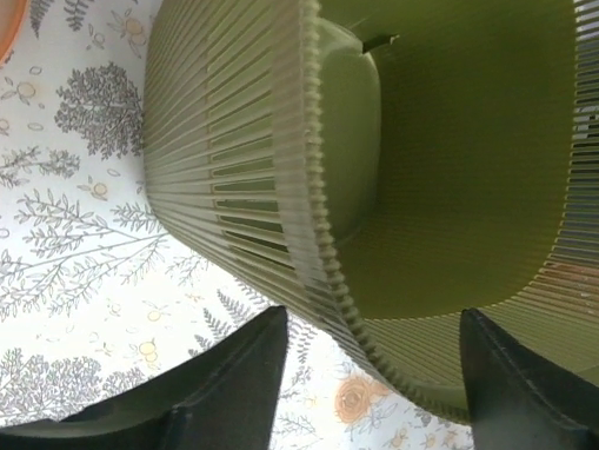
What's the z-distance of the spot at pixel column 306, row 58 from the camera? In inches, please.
About 4.2 in
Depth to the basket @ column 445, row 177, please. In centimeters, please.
About 38.5 cm
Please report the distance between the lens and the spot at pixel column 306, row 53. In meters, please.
About 0.108 m
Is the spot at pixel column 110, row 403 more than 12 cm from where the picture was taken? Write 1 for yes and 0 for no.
0
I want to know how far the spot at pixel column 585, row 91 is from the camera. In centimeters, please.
About 30.1 cm
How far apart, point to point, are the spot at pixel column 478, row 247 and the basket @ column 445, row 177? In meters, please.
About 0.074 m
